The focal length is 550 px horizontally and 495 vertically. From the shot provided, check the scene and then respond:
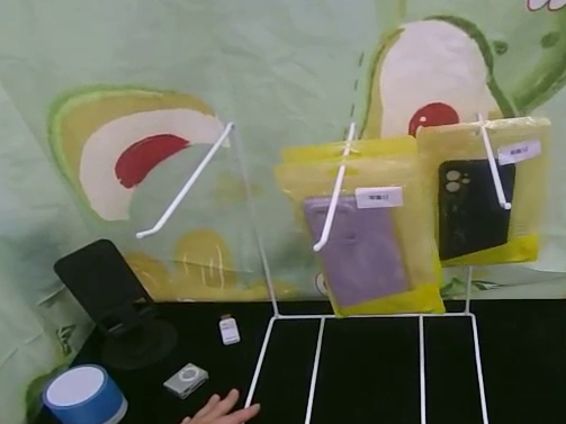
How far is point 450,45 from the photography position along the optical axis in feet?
1.518

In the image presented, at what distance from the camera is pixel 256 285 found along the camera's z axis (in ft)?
2.290

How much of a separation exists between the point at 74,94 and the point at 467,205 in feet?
1.516

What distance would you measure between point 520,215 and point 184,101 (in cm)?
34.4

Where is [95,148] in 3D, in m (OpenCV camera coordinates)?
(-0.174, -0.064, 0.603)

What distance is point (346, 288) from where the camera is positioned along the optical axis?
544mm

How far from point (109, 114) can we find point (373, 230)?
26.6 cm

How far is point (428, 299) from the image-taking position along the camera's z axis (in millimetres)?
524

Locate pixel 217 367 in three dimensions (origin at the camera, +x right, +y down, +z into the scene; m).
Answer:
(-0.076, 0.201, 0.657)

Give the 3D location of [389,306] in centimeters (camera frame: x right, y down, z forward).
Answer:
(10.5, 10.5, 54.7)

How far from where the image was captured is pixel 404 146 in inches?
18.76

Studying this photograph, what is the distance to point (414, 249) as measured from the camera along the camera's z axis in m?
0.494

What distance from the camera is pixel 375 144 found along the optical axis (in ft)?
1.578

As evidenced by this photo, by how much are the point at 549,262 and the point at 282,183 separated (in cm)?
31.3

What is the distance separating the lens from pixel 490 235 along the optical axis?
0.724 metres

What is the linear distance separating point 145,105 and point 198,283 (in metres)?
0.275

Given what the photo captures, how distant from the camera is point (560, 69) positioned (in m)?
0.482
